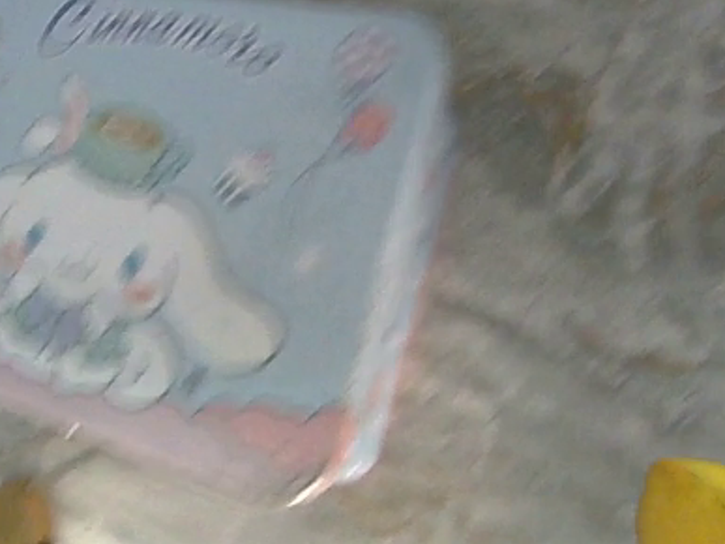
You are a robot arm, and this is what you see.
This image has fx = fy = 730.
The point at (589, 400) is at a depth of 23.4cm.
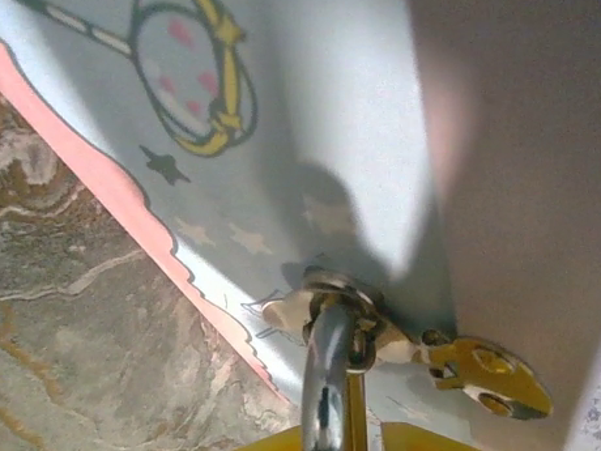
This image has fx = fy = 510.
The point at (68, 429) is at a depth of 8.9cm.
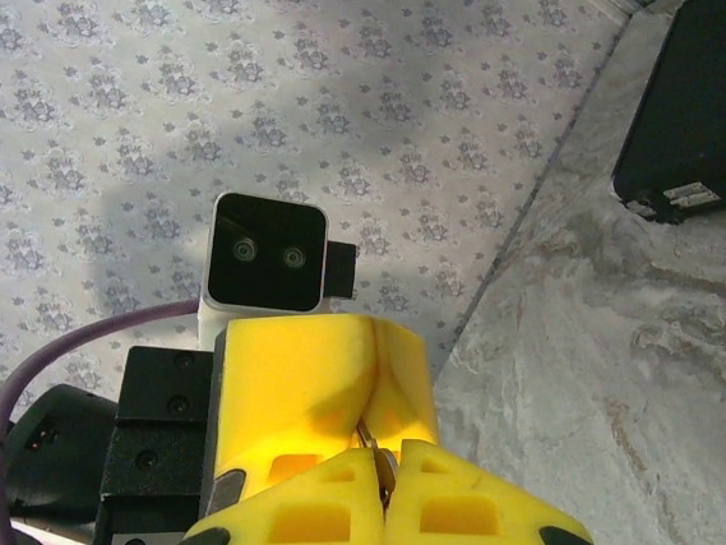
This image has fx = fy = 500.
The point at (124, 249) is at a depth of 65.5cm.
